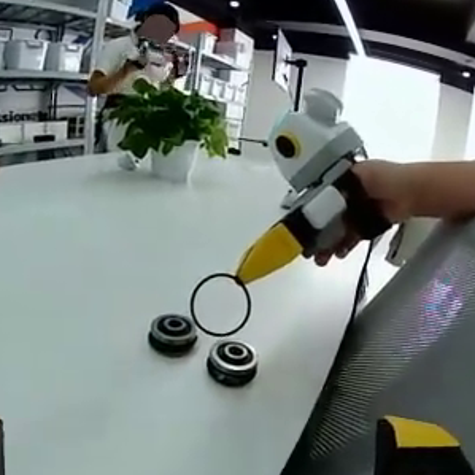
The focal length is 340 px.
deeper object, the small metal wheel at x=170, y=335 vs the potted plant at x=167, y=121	potted plant
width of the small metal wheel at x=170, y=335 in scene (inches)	1.7
